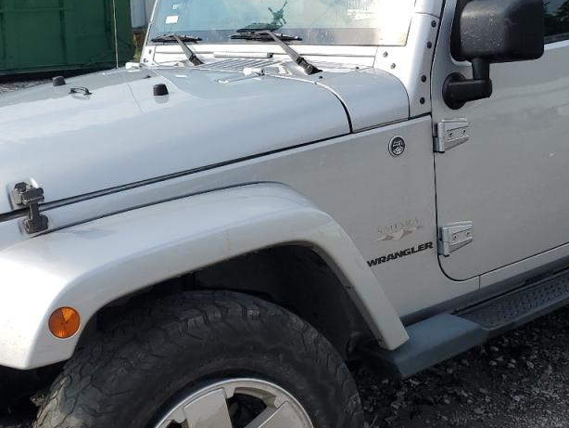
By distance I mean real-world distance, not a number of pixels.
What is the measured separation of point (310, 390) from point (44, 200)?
0.89 m

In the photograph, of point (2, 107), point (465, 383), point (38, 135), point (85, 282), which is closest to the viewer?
point (85, 282)

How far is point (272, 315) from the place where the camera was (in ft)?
8.53

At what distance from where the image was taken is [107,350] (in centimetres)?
239

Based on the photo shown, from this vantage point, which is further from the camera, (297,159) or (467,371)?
(467,371)

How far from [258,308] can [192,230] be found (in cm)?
31

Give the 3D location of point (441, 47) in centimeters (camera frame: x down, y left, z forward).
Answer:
(-55, -52, 314)

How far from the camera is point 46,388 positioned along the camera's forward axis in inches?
109

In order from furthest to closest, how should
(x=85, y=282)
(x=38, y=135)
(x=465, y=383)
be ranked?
(x=465, y=383) > (x=38, y=135) > (x=85, y=282)

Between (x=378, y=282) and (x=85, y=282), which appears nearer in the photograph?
(x=85, y=282)

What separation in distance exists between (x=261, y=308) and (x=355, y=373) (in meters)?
1.58

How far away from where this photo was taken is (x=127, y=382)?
234cm

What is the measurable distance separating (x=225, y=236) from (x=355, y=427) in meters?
0.75

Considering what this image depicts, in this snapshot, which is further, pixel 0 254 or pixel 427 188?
pixel 427 188

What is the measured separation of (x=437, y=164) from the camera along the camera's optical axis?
125 inches

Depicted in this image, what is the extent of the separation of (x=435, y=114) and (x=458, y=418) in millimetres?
1341

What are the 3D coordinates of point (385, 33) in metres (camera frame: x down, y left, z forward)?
(-0.60, -0.34, 3.18)

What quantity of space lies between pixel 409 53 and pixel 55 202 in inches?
50.0

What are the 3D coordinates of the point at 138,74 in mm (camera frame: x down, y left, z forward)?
(-533, 559, 3688)

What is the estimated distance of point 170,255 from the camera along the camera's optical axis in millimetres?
2367

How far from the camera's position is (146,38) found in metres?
4.26

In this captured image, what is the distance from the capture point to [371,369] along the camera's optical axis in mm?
3145

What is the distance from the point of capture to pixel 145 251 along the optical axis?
234 centimetres
